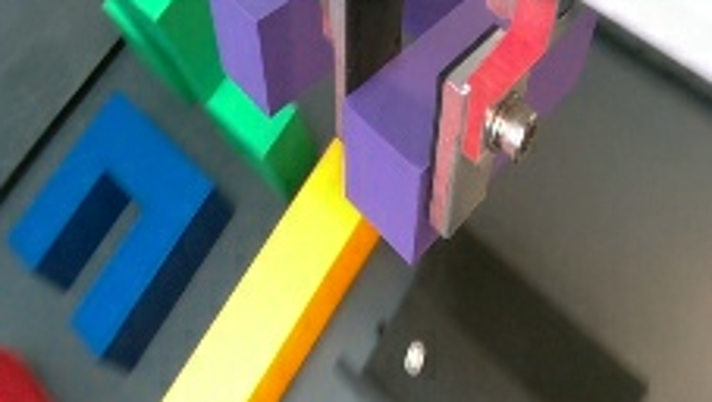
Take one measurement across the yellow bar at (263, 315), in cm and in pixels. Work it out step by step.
Physical size ≈ 5.0 cm
Endpoints: (233, 295), (312, 347)
Size in the image = √((312 - 233)² + (347 - 295)²) = 95 px
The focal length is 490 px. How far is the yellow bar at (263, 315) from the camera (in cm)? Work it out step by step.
Distance from the camera = focal length × physical size / size in the image = 490 × 5.0 / 95 = 25.8 cm
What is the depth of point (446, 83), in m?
0.118
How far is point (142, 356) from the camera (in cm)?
30.7
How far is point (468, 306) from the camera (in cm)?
26.8
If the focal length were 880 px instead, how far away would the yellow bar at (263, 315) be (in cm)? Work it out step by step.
Distance from the camera = focal length × physical size / size in the image = 880 × 5.0 / 95 = 46.3 cm
